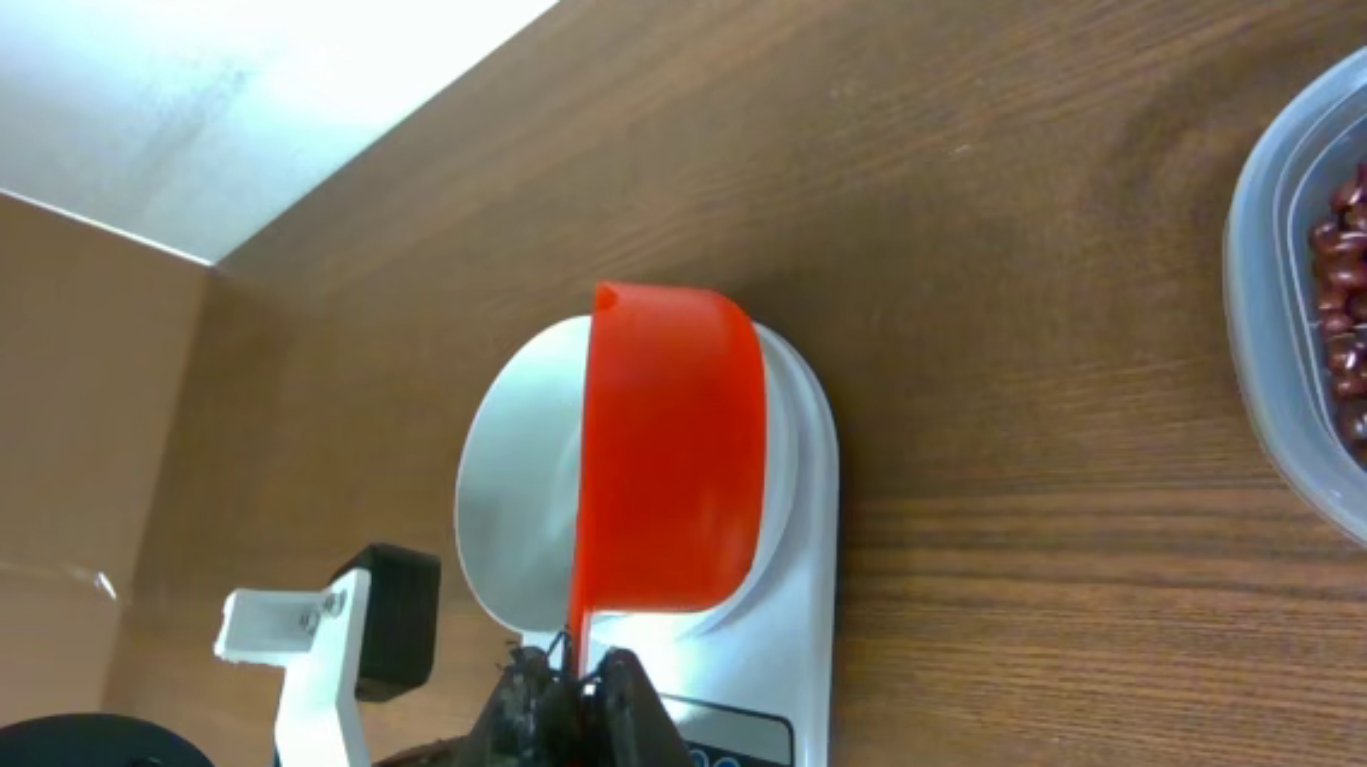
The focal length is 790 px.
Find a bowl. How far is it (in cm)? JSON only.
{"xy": [1310, 148], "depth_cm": 16.7}
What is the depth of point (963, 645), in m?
0.254
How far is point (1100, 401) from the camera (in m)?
0.245
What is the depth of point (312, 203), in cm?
81.9
